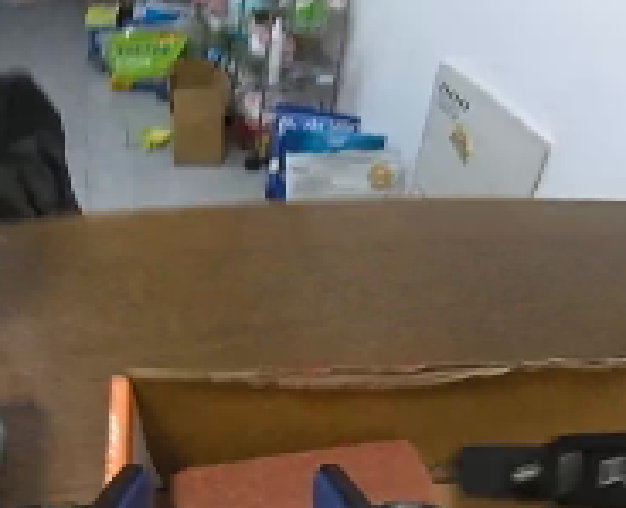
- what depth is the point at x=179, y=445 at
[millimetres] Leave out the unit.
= 221
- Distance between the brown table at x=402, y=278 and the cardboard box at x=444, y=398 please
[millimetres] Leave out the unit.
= 157
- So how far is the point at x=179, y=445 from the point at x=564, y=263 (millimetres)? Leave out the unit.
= 335
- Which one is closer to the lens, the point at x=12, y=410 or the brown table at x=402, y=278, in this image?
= point at x=12, y=410
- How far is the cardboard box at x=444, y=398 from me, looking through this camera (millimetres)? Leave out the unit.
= 239
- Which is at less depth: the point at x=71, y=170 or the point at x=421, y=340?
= point at x=421, y=340
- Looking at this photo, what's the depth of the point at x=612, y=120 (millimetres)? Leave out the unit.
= 940
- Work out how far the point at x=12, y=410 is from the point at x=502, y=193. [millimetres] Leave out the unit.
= 1113
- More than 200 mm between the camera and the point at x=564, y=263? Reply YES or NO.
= YES
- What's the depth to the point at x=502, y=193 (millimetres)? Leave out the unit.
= 1218
